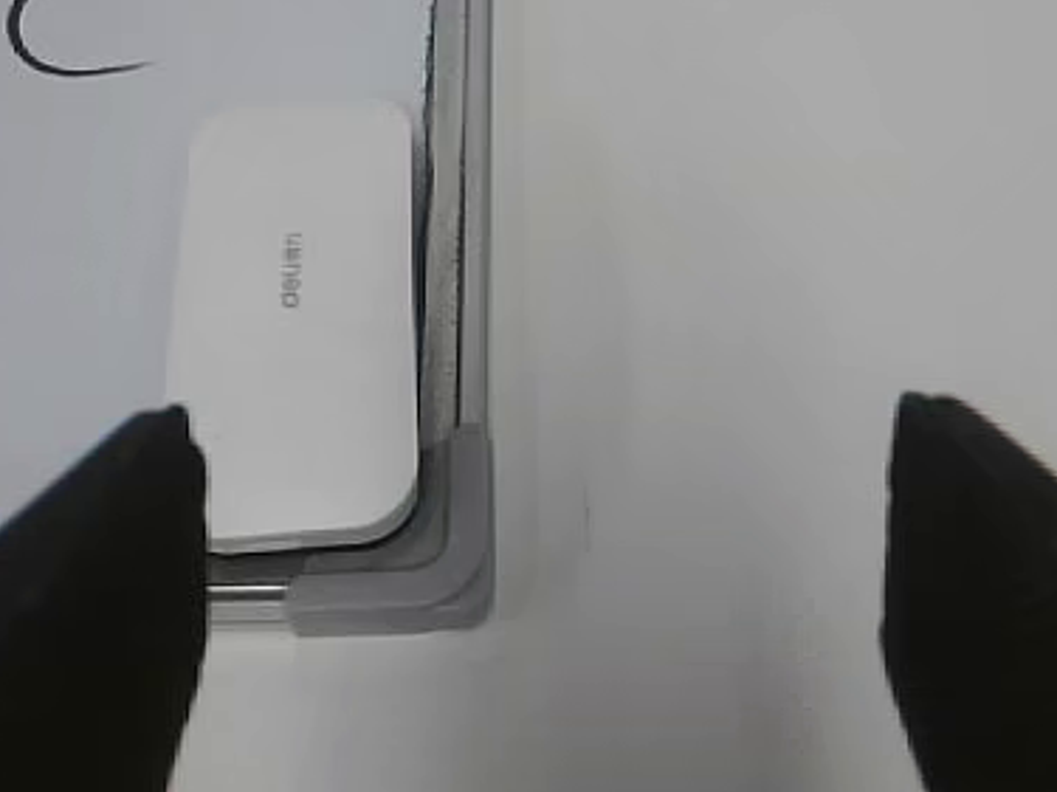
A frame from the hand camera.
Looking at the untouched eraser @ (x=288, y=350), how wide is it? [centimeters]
6.2 centimeters.

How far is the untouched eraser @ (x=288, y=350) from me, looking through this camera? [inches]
13.7 inches.

